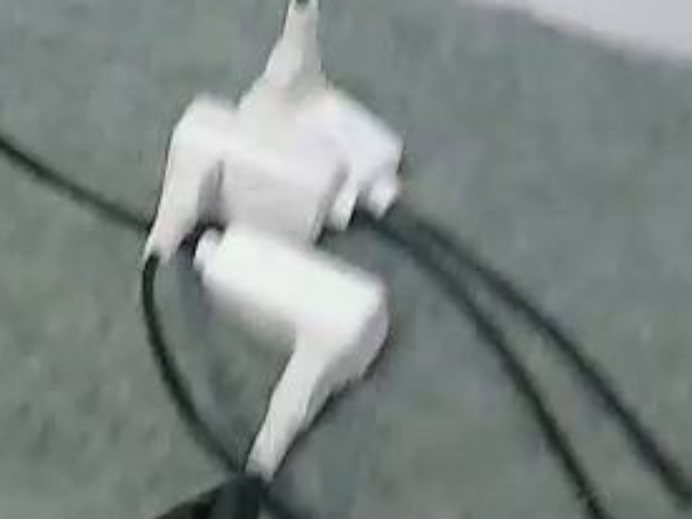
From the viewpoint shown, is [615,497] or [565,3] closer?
[615,497]

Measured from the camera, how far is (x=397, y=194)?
0.36 metres

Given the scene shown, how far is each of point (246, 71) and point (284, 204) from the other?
2.58 inches

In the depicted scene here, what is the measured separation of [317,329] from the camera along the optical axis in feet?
0.97

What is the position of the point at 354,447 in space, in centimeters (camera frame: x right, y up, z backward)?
(0.2, -5.0, -30.0)

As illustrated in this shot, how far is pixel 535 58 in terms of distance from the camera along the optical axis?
1.334ft

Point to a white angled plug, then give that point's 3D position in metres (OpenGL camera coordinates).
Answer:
(284,299), at (-0.016, -0.011, -0.300)

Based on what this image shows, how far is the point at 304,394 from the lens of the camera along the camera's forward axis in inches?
11.49

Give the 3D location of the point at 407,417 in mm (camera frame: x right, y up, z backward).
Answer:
(17, -43, -308)

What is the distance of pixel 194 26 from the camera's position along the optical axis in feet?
1.28

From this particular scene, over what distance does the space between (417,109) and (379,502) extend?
0.483 feet

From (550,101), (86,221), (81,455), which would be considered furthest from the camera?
(550,101)

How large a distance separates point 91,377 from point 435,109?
15.2cm

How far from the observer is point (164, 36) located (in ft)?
1.27

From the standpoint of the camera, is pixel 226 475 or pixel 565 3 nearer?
pixel 226 475

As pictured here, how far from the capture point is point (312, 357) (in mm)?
293

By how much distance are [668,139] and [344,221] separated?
12.4cm

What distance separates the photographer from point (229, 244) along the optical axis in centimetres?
31.1

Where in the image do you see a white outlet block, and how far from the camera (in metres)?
(274, 161), 0.337 metres
